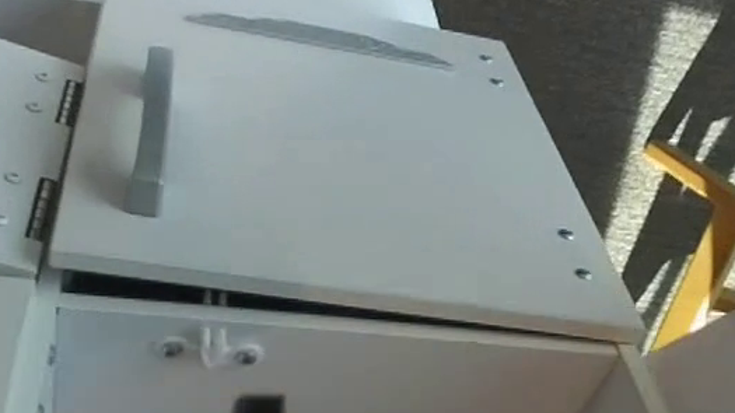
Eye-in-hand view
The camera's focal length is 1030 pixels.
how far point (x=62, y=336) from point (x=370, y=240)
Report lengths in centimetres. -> 13.8cm.
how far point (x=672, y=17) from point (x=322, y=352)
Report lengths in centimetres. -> 118.3cm.
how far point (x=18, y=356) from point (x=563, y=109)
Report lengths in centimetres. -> 126.7cm.
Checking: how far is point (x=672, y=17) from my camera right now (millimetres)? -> 1476mm.
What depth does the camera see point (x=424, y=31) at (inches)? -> 25.8in.
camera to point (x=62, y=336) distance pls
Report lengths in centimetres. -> 41.2cm.
